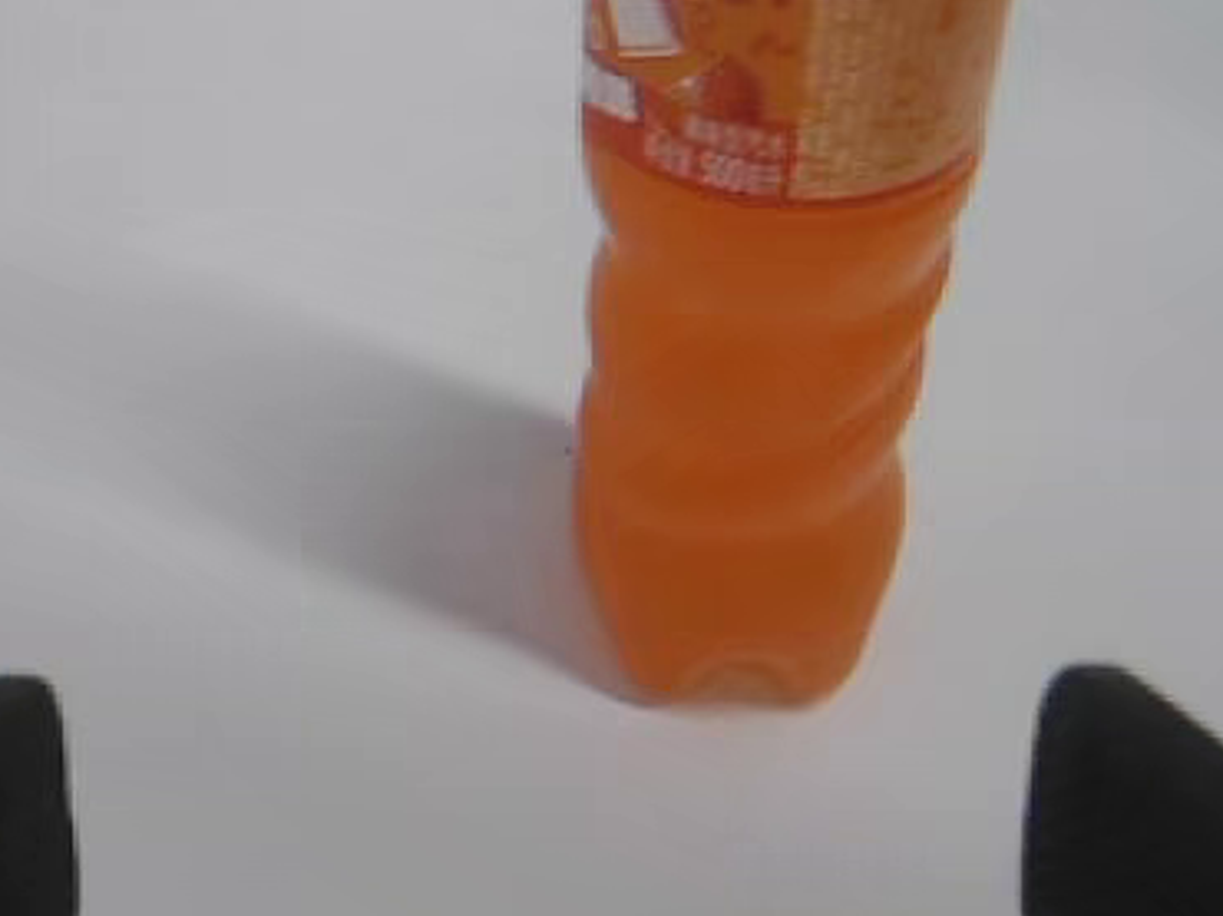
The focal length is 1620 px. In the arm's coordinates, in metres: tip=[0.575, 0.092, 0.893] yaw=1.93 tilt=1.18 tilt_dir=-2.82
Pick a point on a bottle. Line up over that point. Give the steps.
Bottle: at (794, 236)
Where the gripper would land: below the picture
Offset right in the picture ≈ 0.042 m
Offset up in the picture ≈ 0.122 m
Picture right, in the arm's axes = (cos(yaw), sin(yaw)) = (cos(1.93), sin(1.93)) = (-0.352, 0.936)
Picture up, in the arm's axes = (-sin(yaw), cos(yaw)) = (-0.936, -0.352)
Move = offset right × picture right + offset up × picture up = 0.042 × (-0.352, 0.936) + 0.122 × (-0.936, -0.352) = (-0.129, -0.004) m
New position = tip + move = (0.575, 0.092) + (-0.129, -0.004) = (0.446, 0.088) m
Distance to move = √((-0.129)² + (-0.004)²) = 0.129 m
Lined up to begin with (within 0.02 m)? 0.129 ≥ 0.02, so no
